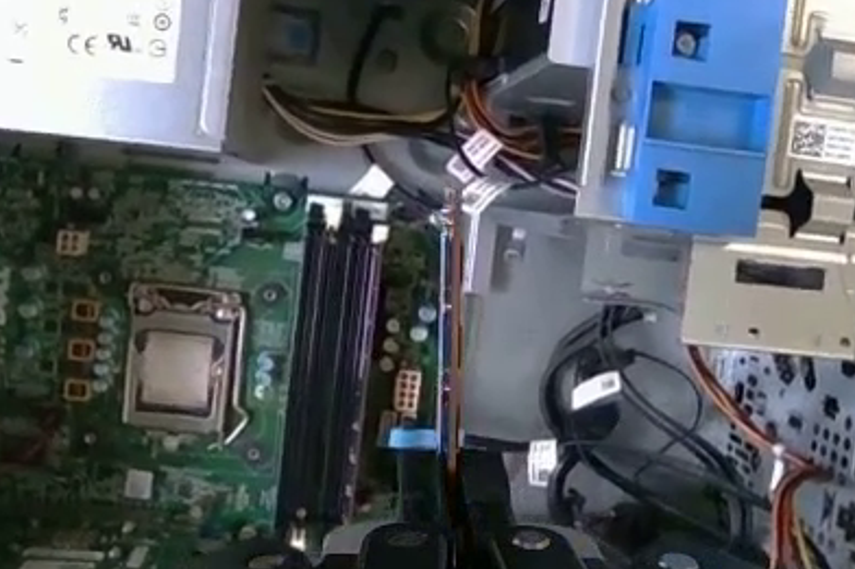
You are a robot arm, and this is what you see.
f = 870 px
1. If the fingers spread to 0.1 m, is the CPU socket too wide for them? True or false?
false
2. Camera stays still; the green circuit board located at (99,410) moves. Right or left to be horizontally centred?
right
